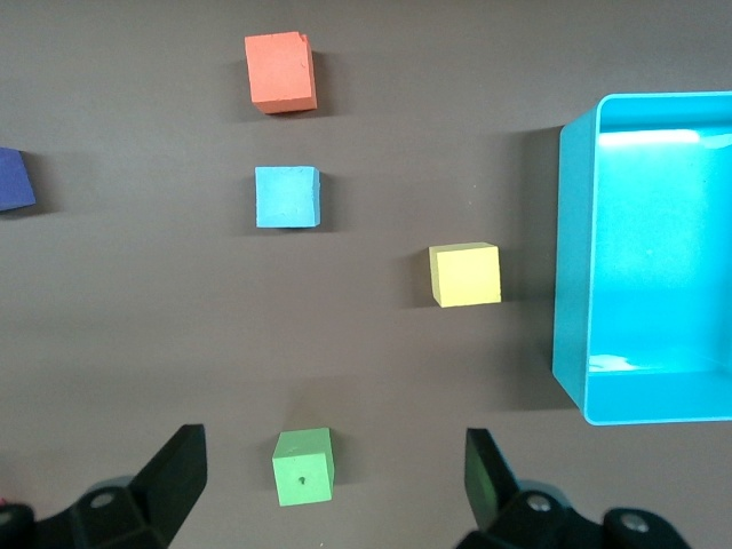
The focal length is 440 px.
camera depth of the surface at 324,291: 524 millimetres
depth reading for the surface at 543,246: 518 millimetres
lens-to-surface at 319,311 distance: 527 millimetres
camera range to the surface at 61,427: 547 millimetres
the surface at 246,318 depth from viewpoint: 527 millimetres
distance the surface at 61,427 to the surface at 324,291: 373 millimetres
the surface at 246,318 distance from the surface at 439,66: 362 millimetres
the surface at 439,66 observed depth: 486 millimetres
